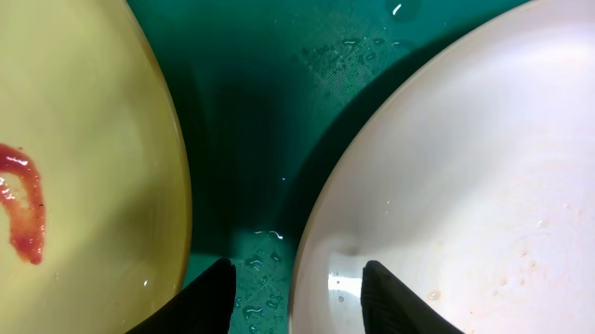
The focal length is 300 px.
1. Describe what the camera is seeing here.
Two plates, one yellowish on the left and one white on the right, lie on a wet dark green surface. The yellowish one has a red smear on it, and there are water droplets between them. Two black gripper fingertips reach in from the bottom edge.
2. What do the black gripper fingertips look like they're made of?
Black rubber or plastic
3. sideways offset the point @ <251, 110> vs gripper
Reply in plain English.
Compared with the fingertips, the point @ <251, 110> sits off to the side by 14 mm left.
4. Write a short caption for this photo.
Gripper over two plates on a wet green surface
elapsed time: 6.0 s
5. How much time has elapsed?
The elapsed time is 6.0 seconds.
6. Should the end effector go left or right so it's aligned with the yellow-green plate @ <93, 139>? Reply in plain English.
Relative to the end effector, the yellow-green plate @ <93, 139> falls on the left.
